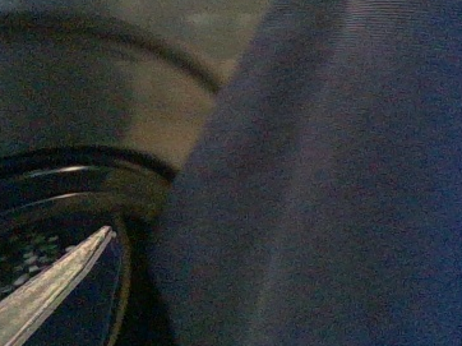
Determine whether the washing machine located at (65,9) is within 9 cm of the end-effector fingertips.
no
